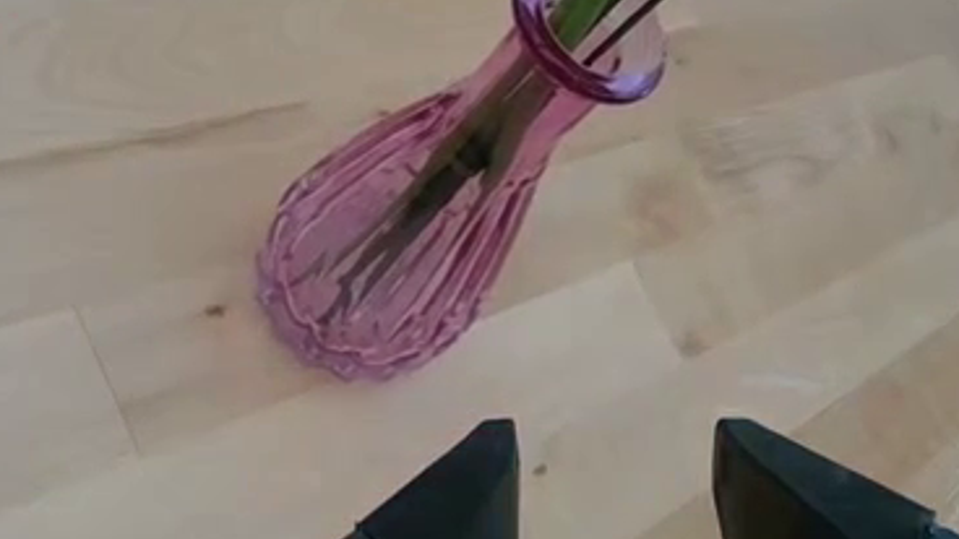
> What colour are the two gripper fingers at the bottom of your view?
The gripper fingers are black.
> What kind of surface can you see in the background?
It is a pale wooden surface made of joined boards.
> left or right of the gripper, the pink vase at <431, 214>?
left
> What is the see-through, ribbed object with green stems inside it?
A glass vase
> What's the distance from my viewpoint to the pink vase at <431, 214>?
about 21.2cm
